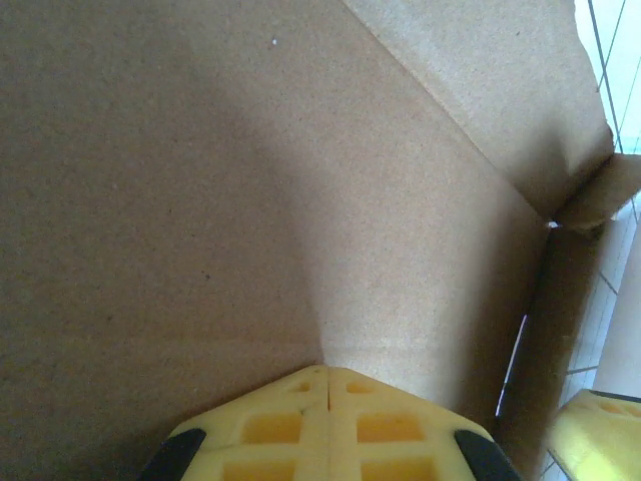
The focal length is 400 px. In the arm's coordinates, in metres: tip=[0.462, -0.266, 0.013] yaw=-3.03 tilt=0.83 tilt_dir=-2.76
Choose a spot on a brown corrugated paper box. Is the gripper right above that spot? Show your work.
Brown corrugated paper box: pixel (254, 190)
Going straight down, the gripper lands at: (314, 381)
Gap right in the image ~ -0.016 m
Gap up in the image ~ 0.048 m
Image right, in the arm's axes = (cos(yaw), sin(yaw)) = (cos(-3.03), sin(-3.03)) = (-0.994, -0.111)
Image up, in the arm's axes = (-sin(yaw), cos(yaw)) = (0.111, -0.994)
Move = gap right * image right + gap up * image up = -0.016 * (-0.994, -0.111) + 0.048 * (0.111, -0.994) = (0.021, -0.046) m
New position = tip + move = (0.462, -0.266) + (0.021, -0.046) = (0.483, -0.312) m
Length of the move = sqrt(0.021**2 + (-0.046)**2) = 0.051 m
Lined up (within 0.02 m)? 0.051 >= 0.02, so no
